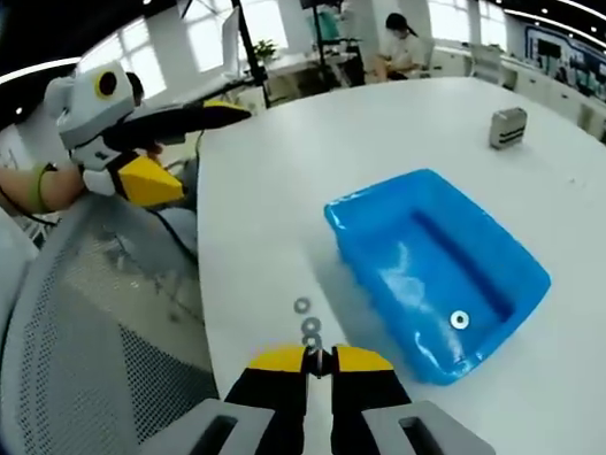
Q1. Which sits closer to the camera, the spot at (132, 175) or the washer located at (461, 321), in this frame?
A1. The spot at (132, 175).

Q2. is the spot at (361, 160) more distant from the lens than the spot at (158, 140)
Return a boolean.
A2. True

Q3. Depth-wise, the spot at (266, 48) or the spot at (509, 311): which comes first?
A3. The spot at (509, 311).

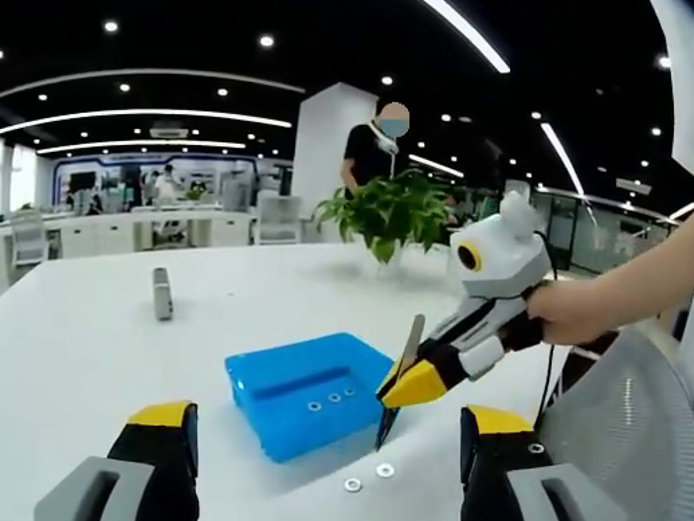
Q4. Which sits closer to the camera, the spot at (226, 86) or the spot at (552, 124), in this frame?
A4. The spot at (552, 124).

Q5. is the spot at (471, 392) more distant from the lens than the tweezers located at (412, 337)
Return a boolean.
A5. True

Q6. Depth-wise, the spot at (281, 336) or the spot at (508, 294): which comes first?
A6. The spot at (508, 294).

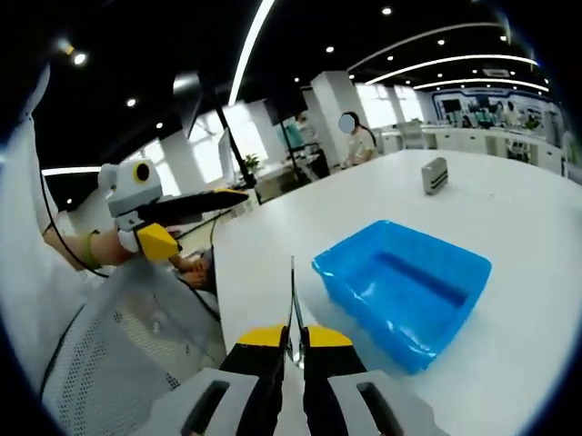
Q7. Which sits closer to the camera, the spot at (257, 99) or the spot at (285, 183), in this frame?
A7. The spot at (285, 183).

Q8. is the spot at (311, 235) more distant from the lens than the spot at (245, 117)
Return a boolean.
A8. False

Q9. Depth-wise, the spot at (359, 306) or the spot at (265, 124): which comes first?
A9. The spot at (359, 306).

